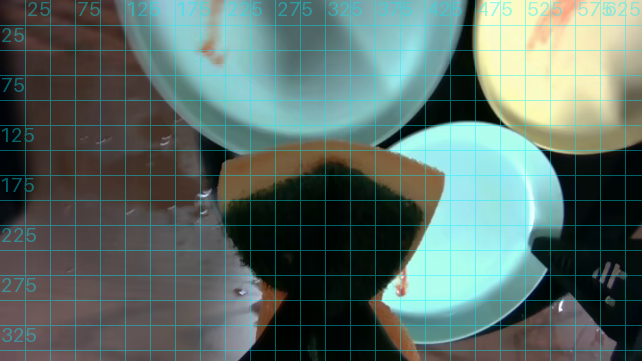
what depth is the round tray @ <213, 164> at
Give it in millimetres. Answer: 231
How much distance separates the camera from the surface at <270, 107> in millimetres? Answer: 203
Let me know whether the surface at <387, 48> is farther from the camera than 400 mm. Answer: nope
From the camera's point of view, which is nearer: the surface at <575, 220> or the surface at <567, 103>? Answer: surface at <567, 103>
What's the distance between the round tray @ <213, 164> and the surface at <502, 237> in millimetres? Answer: 242
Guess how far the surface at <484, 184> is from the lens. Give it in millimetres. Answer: 257
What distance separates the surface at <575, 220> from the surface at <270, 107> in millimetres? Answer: 282
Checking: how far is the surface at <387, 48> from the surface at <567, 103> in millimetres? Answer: 146
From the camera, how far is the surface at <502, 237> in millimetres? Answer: 275
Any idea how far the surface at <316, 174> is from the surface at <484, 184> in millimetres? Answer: 226
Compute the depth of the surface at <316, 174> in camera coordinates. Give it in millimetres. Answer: 71
